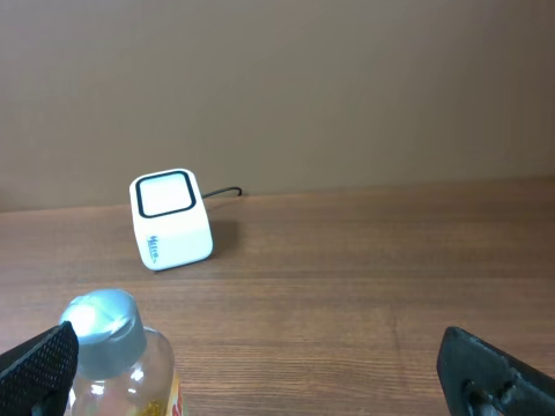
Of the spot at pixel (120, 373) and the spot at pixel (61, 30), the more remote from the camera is the spot at pixel (61, 30).
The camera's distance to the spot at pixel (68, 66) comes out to 562mm.
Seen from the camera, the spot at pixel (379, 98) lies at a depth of 562mm.
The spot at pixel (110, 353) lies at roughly 140mm from the camera.
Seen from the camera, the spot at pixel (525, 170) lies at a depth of 603mm.
